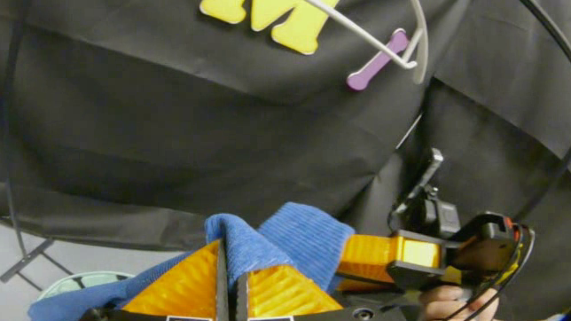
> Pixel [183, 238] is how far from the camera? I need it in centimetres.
Pixel [183, 238] appears at a camera distance of 105.9 centimetres.
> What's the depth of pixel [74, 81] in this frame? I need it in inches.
Seen from the camera, pixel [74, 81] lies at a depth of 19.5 inches.
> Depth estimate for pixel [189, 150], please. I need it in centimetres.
From the lens, pixel [189, 150] is about 77.9 centimetres away.
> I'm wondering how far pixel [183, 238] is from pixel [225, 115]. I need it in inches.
Pixel [183, 238] lies at a distance from pixel [225, 115] of about 25.4 inches.
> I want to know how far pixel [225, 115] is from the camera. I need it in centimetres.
From where the picture was taken, pixel [225, 115] is about 73.8 centimetres away.
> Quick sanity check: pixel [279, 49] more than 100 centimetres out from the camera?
No.
